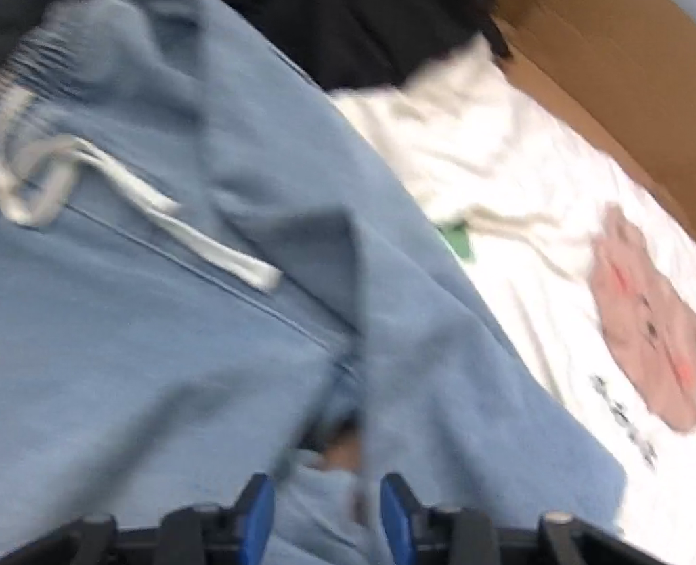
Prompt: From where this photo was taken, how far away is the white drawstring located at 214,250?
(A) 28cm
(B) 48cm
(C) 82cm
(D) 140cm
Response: A

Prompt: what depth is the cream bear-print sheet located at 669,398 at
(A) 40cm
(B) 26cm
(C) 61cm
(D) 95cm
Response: A

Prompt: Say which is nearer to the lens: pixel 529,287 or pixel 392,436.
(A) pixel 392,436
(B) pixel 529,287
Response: A

